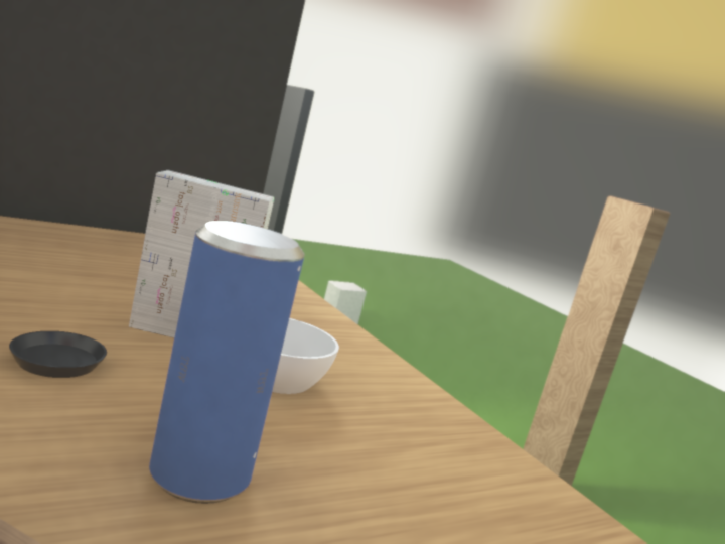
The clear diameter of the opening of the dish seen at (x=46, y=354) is 5.5 centimetres.
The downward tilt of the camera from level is 12°.
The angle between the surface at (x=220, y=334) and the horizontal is 90°.
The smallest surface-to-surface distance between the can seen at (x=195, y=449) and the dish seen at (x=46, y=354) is 9.6 centimetres.
